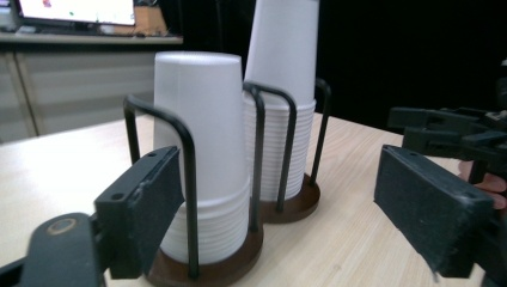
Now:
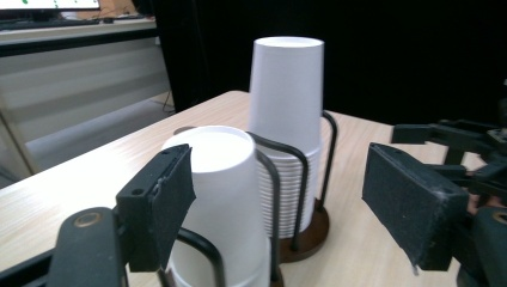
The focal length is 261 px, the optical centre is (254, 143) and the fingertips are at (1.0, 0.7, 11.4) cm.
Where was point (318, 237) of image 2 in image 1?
[305, 205]
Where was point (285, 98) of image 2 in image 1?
[280, 46]
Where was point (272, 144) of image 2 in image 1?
[265, 86]
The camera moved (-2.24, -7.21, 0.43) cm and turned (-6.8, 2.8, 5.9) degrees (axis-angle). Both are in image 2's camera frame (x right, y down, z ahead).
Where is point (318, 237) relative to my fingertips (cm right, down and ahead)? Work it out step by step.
Match in image 1: (305, 205)
Lens distortion: small
Without the rotation = (305, 205) rotated by (6.8, -2.8, -5.9) degrees = (295, 168)
Shift in y = 168 - 237 = -69 px
Pixels from centre = 168 - 143 = 25 px
Depth = (focal length * move down - pixels from centre * move ahead) / shift = (261 * (-7.21) - 25 * 0.43) / (-69) = (-1881.81 - 10.75) / (-69) = -1892.56 / (-69) = 27.4 cm
Right of the camera = (x - centre x) * depth / focal length = (318 - 254) * 27.4 / 261 = 6.7 cm
Down from the camera = (y - centre y) * depth / focal length = (237 - 143) * 27.4 / 261 = 9.9 cm
From the fingertips = (right, down, depth) - fingertips = (6.7, 9.9, 27.4) - (1.0, 0.7, 11.4) = (5.7, 9.2, 16.0) cm
If I closed now, would that point be between the fingertips? no
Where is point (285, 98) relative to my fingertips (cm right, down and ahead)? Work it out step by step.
Match in image 1: (280, 46)
Lens distortion: small
Without the rotation = (280, 46) rotated by (6.8, -2.8, -5.9) degrees = (256, 8)
Shift in y = 8 - 98 = -90 px
Pixels from centre = 8 - 143 = -135 px
Depth = (focal length * move down - pixels from centre * move ahead) / shift = (261 * (-7.21) - (-135) * 0.43) / (-90) = (-1881.81 - (-58.05)) / (-90) = -1823.76 / (-90) = 20.3 cm
Right of the camera = (x - centre x) * depth / focal length = (285 - 254) * 20.3 / 261 = 2.4 cm
Down from the camera = (y - centre y) * depth / focal length = (98 - 143) * 20.3 / 261 = -3.5 cm
From the fingertips = (right, down, depth) - fingertips = (2.4, -3.5, 20.3) - (1.0, 0.7, 11.4) = (1.4, -4.2, 8.9) cm
If I closed now, would that point be between the fingertips? no
